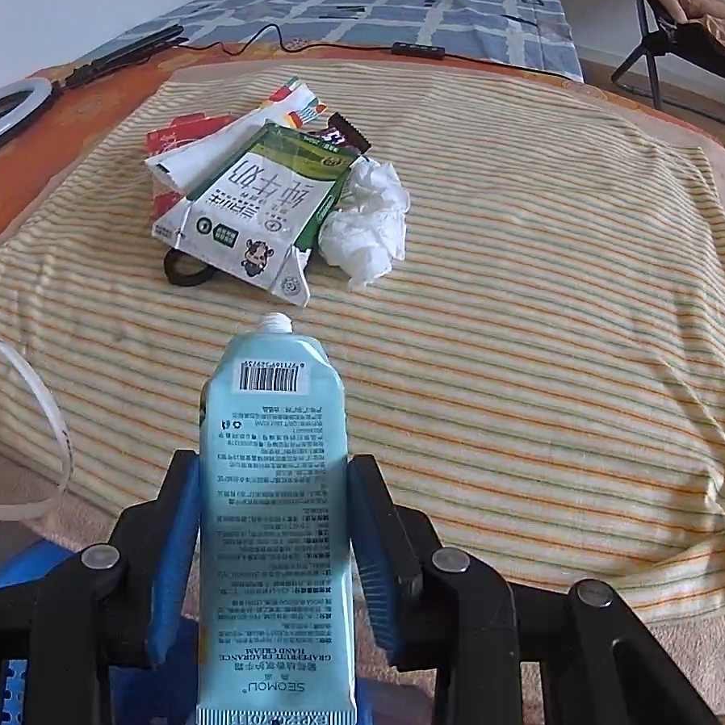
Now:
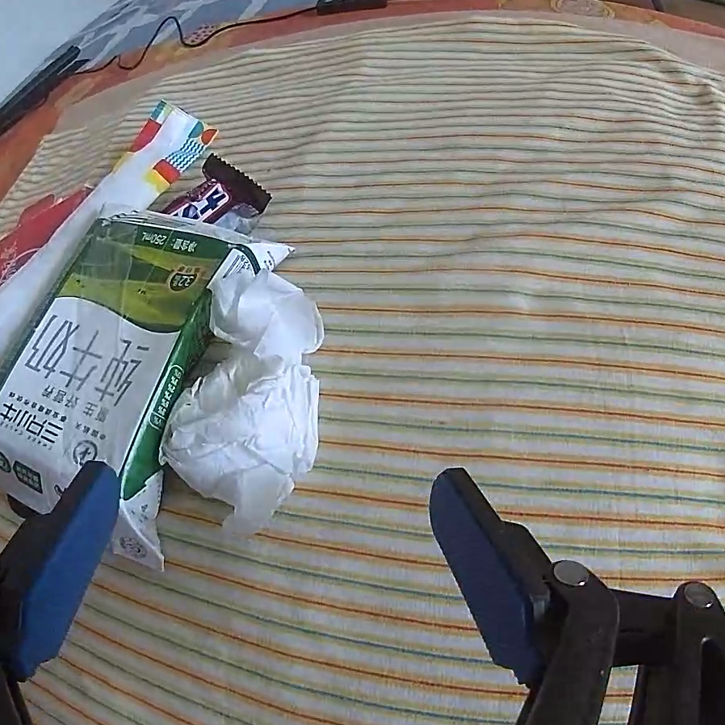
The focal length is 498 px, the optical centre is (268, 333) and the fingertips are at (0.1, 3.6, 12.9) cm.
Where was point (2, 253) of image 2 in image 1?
[160, 137]
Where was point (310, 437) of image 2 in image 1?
[402, 246]
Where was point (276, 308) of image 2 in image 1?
[389, 183]
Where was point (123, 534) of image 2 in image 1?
[288, 274]
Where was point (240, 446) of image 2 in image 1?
[373, 233]
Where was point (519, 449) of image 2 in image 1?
[511, 277]
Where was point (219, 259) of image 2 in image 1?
[353, 158]
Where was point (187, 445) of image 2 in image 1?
[341, 228]
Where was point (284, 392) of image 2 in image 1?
[393, 219]
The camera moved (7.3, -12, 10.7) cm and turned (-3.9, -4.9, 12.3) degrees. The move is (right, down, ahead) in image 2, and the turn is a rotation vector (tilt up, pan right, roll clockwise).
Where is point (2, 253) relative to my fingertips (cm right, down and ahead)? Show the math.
Same point in image 1: (160, 137)
Lens distortion: too large to triangulate
Depth by eye ≈ 27.4 cm
Right of the camera ≈ -16.5 cm
Down from the camera ≈ -5.0 cm
Offset = (right, down, depth) − fingertips = (-16.5, -5.0, 27.4) − (0.1, 3.6, 12.9) = (-16.6, -8.6, 14.5) cm
Between the fingers? no
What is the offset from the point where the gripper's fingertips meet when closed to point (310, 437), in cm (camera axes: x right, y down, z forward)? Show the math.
Same point in image 1: (402, 246)
Lens distortion: small
Without the rotation = (402, 246) rotated by (3.9, 4.9, -12.3) degrees = (425, 176)
Disparity in y = 176 − 437 = -261 px
Pixels from centre = 176 − 333 = -157 px
Depth = (focal length × move down − pixels from centre × move ahead) ÷ disparity = (498 × (-12) − (-157) × 10.7) ÷ (-261) = (-5976 − (-1679.9)) ÷ (-261) = -4296.1 ÷ (-261) = 16.5 cm
Right of the camera = (x − centre x) × depth ÷ focal length = (310 − 268) × 16.5 ÷ 498 = 1.4 cm
Down from the camera = (y − centre y) × depth ÷ focal length = (437 − 333) × 16.5 ÷ 498 = 3.4 cm
Offset = (right, down, depth) − fingertips = (1.4, 3.4, 16.5) − (0.1, 3.6, 12.9) = (1.3, -0.2, 3.6) cm
Between the fingers? no
